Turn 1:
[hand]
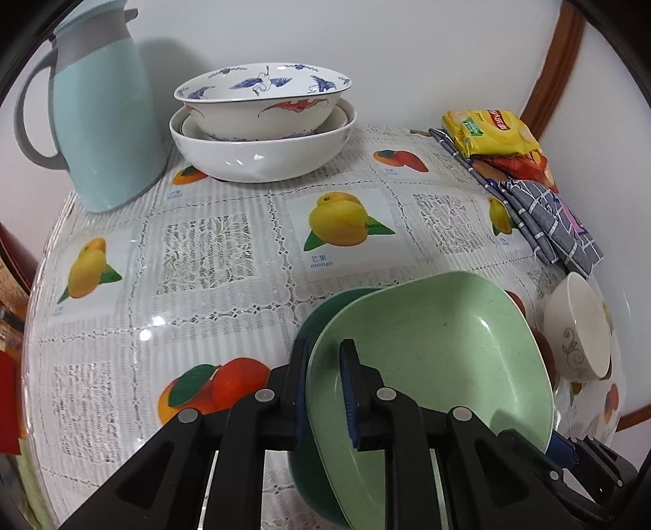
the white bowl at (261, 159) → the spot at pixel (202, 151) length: 0.050 m
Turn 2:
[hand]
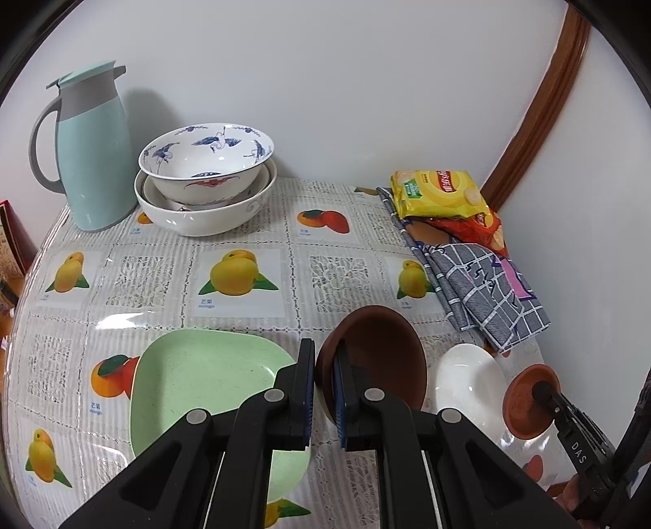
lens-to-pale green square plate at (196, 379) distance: 0.187 m
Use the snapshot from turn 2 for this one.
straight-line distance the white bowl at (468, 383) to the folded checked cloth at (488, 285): 0.193 m
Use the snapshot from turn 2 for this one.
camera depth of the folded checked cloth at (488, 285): 0.354 m
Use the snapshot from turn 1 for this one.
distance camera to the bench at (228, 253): 0.186 m
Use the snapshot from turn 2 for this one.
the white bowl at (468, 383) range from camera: 0.243 m
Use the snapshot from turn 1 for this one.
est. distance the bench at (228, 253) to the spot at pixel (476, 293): 0.187 m
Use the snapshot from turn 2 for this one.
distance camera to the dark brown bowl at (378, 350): 0.137 m
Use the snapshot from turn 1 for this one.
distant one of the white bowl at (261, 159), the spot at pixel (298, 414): the white bowl at (261, 159)
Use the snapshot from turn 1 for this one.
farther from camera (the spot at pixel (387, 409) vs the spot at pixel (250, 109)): the spot at pixel (250, 109)
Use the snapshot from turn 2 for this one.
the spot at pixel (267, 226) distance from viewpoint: 0.337 m
